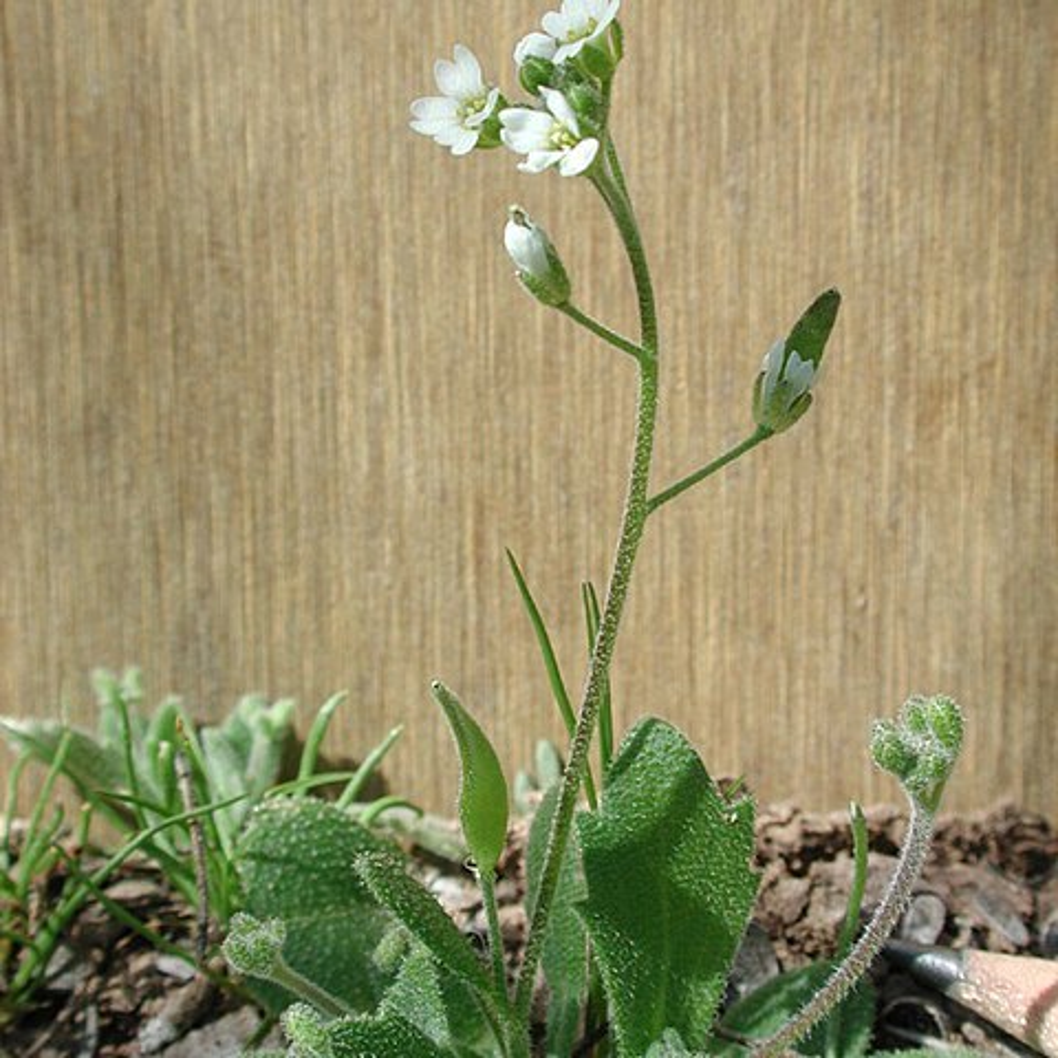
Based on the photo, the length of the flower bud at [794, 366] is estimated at 0.4in.
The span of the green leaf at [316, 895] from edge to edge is 0.5in.
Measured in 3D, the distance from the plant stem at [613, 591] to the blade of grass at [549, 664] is 1.0in.
